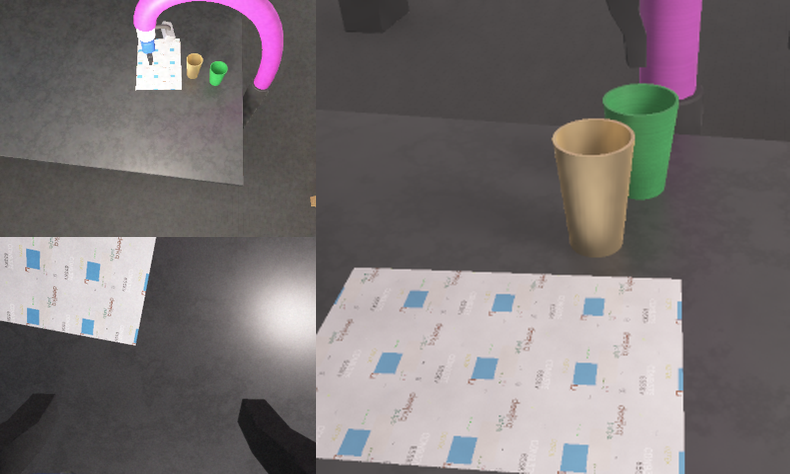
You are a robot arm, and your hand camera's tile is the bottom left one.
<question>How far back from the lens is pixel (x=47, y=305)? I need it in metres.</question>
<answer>Approximately 0.338m</answer>
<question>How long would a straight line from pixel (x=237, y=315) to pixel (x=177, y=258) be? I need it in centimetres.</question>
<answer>Approximately 11.4cm</answer>
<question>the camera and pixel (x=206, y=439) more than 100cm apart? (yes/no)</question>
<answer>No</answer>
